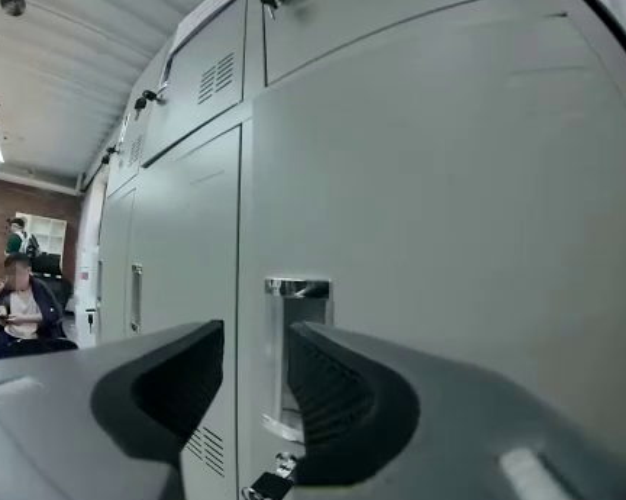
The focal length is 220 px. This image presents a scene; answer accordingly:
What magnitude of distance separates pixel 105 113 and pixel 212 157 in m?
2.811

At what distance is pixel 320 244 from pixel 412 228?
0.054 metres

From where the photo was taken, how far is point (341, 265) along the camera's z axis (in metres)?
0.135

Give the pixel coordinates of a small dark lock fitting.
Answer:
(263,490)

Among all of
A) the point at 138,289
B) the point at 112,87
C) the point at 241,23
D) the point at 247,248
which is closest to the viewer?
the point at 247,248

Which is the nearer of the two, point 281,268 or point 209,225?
point 281,268

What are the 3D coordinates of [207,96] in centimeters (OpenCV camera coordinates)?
(-12.6, -19.6, 21.2)

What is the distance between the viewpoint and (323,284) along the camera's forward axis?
13.6 centimetres

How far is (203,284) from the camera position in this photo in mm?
193

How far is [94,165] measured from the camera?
83.45 inches

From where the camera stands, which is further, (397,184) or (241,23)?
(241,23)

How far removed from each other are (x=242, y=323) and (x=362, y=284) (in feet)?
0.330

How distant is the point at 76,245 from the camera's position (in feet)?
8.025

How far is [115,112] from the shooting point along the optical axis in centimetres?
144.6

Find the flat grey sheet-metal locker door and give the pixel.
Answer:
[477,284]

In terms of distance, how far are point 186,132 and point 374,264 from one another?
275 mm

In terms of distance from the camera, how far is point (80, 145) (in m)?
1.710

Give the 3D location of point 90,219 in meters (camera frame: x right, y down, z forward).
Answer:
(-3.464, -0.360, 2.292)

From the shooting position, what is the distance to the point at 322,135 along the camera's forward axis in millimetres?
143
